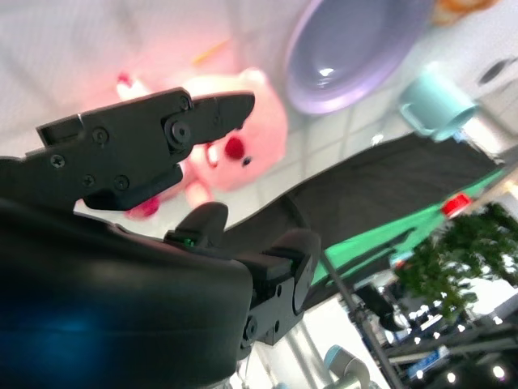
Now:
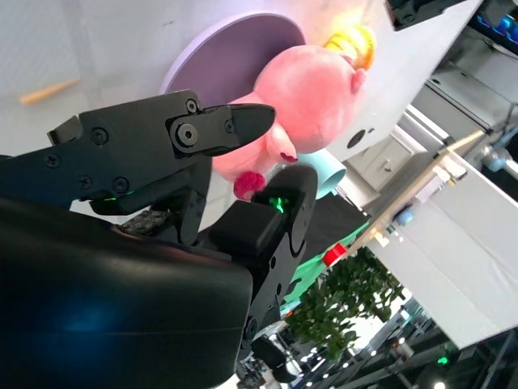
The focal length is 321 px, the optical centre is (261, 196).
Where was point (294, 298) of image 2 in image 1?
[405, 249]
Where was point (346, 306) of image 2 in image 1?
[466, 266]
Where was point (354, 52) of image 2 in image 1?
out of view
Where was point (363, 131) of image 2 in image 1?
[503, 63]
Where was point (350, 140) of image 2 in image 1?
[484, 74]
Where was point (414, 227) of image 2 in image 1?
out of view
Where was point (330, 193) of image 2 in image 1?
[452, 137]
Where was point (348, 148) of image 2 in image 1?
[480, 84]
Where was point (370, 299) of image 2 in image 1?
[498, 261]
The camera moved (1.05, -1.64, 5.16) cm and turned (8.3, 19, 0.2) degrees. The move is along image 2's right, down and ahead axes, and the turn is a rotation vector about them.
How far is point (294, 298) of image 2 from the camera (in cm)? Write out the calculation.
Same point in image 1: (405, 249)
Lens distortion: small
With the camera's turn undone = (405, 249) rotated by (-8.3, -19, -0.2) degrees = (293, 292)
Shift in y = 292 - 298 = -6 px, too small to triangulate
Depth by eye: about 142.9 cm
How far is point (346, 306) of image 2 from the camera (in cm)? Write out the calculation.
Same point in image 1: (466, 266)
Lens distortion: small
With the camera's turn undone = (466, 266) rotated by (-8.3, -19, -0.2) degrees = (343, 303)
Shift in x = 343 - 346 = -3 px, too small to triangulate
Depth by eye: about 383.4 cm
